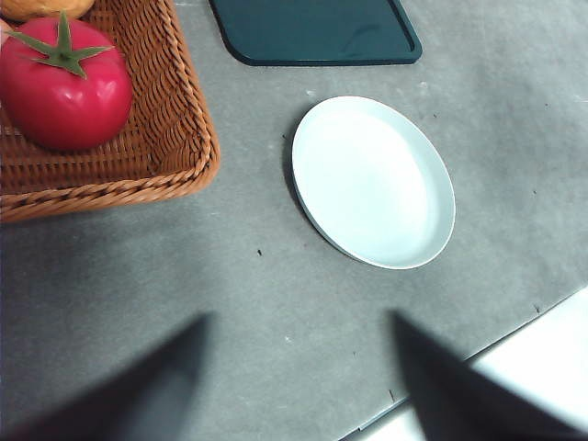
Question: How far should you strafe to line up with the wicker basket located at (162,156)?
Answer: 10.6 centimeters to the left.

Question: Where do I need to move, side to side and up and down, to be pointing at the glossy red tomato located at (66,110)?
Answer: The move is 13.9 centimeters to the left and 4.5 centimeters up.

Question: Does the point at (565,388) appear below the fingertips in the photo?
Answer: Yes.

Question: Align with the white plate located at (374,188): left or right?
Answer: Confirmed: right.

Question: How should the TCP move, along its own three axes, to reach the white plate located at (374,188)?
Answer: In the end effector's frame, the offset from the fingertips to the white plate located at (374,188) is 7.3 centimeters to the right, 4.6 centimeters down and 30.0 centimeters forward.

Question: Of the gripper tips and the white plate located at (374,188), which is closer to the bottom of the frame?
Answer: The gripper tips are nearer the bottom of the frame than the white plate located at (374,188).

